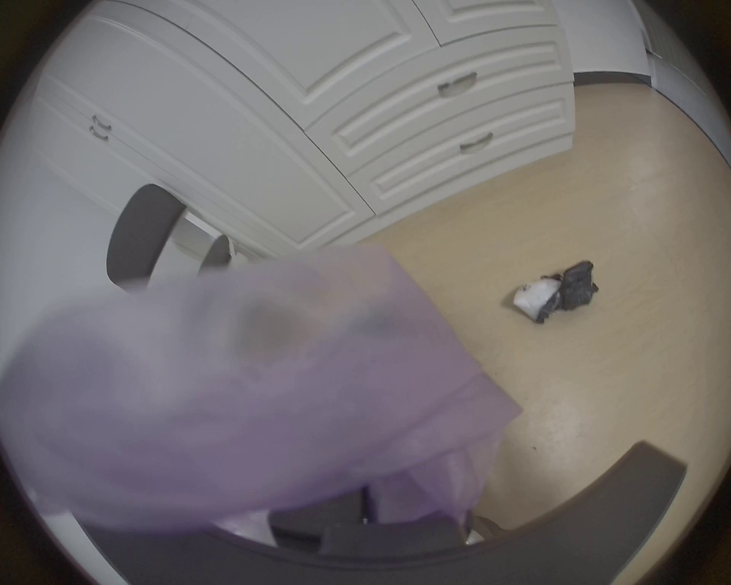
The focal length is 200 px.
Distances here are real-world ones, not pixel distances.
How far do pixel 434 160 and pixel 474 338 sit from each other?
51.0 centimetres

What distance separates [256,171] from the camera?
489 mm

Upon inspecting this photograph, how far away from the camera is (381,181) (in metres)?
0.567

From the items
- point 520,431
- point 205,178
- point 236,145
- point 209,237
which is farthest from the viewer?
point 209,237

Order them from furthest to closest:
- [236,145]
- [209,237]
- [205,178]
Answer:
[209,237] > [205,178] > [236,145]

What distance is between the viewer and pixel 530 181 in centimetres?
46.7

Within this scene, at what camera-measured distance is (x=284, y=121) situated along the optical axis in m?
0.381

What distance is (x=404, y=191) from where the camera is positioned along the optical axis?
599mm

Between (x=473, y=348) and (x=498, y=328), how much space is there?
76 mm

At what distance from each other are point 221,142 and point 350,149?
1.210ft

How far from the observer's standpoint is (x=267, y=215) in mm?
637

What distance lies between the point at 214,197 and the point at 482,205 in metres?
0.891

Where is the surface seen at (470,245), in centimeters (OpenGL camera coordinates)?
(30.6, 13.7, -52.7)

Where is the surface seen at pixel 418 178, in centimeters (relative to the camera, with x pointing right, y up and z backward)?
(17.0, 36.2, -55.9)

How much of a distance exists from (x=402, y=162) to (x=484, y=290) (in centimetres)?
42.7

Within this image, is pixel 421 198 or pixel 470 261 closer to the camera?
pixel 470 261

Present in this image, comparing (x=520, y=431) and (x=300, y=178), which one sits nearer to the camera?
(x=520, y=431)

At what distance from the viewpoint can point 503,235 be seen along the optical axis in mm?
476

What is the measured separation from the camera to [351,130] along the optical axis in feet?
1.389

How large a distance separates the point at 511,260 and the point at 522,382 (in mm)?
301

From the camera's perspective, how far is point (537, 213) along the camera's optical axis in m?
0.429

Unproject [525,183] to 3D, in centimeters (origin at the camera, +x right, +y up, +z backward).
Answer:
(51.7, 35.0, -47.5)
